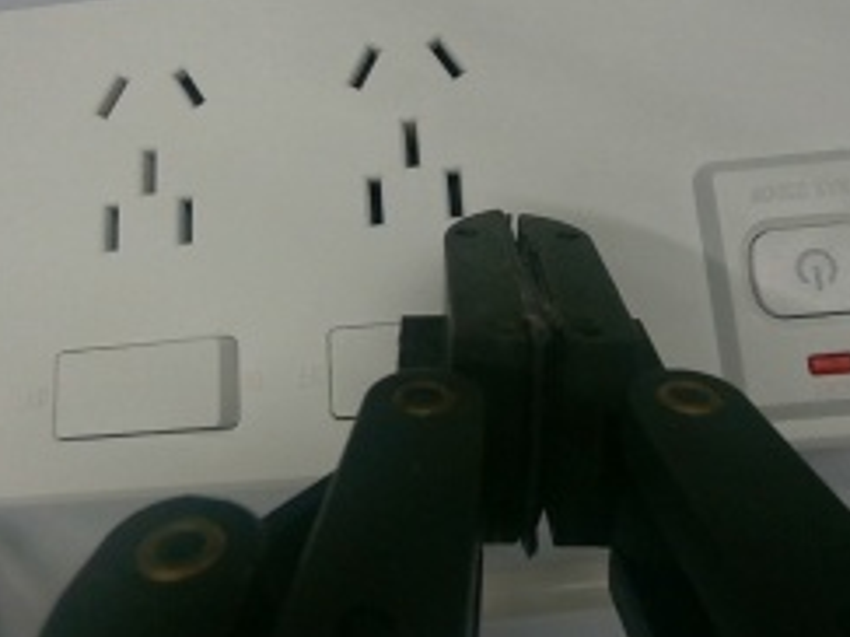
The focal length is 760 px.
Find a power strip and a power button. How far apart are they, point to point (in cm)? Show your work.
Power strip: pixel (82, 215), depth: about 12.5 cm
Power button: pixel (816, 271), depth: about 10.9 cm
Gap in the image plane: about 11.4 cm
Depth gap = 12.5 - 10.9 = 1.6 cm
Total distance = sqrt(gap in the image plane^2 + depth gap^2) = sqrt(11.4^2 + 1.6^2) = 11.5 cm
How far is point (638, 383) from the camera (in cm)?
7.2
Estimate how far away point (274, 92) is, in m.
0.127
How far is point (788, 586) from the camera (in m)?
0.051
